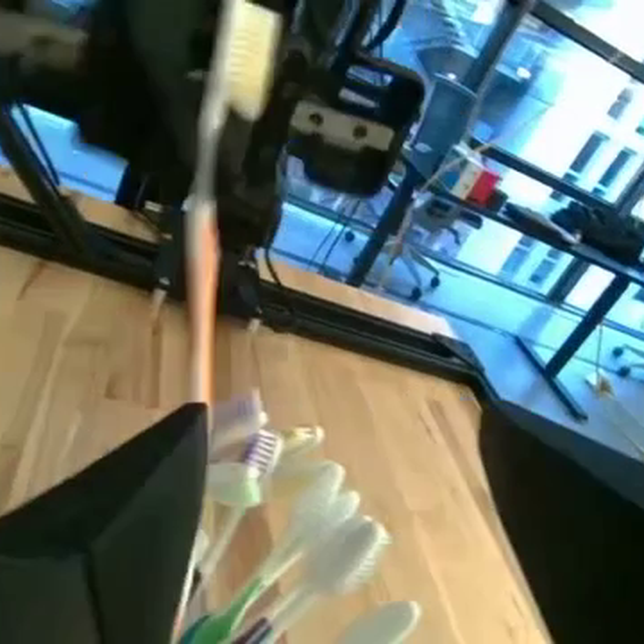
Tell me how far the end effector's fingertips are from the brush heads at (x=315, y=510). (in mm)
128
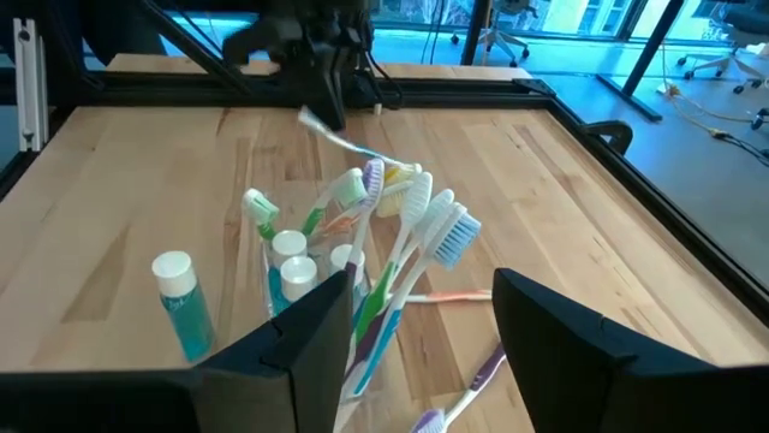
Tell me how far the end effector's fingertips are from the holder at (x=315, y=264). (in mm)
152
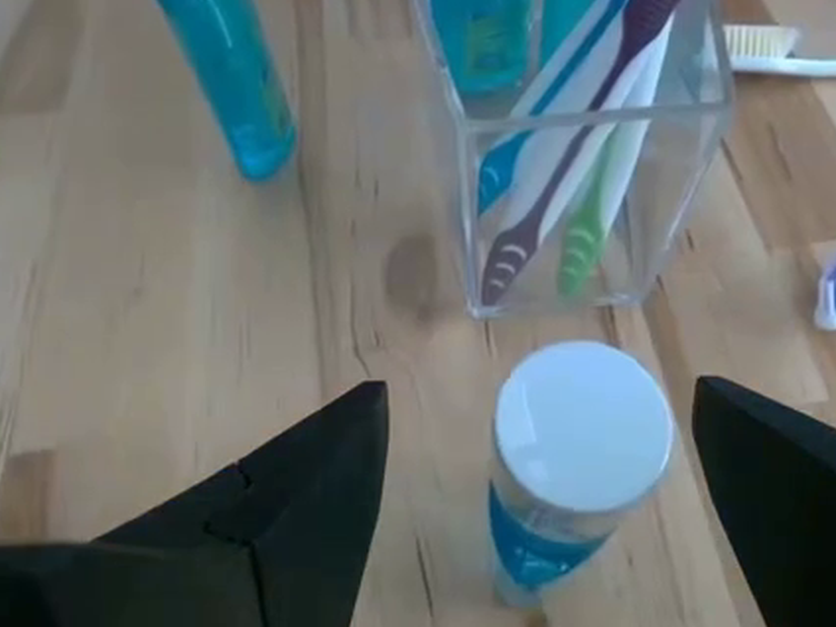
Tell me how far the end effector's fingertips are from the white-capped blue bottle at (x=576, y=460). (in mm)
34
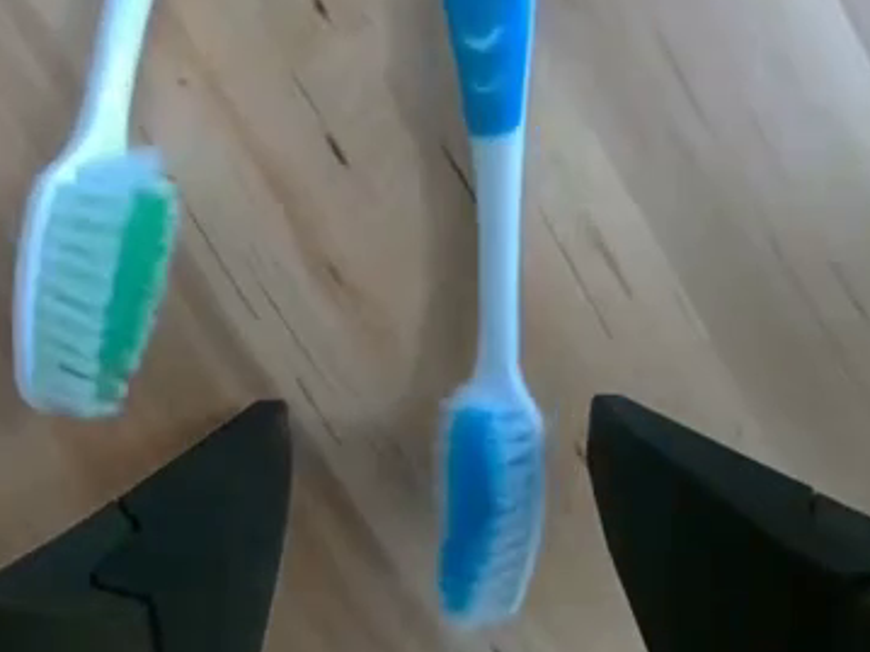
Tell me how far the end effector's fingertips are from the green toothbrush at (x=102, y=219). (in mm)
53
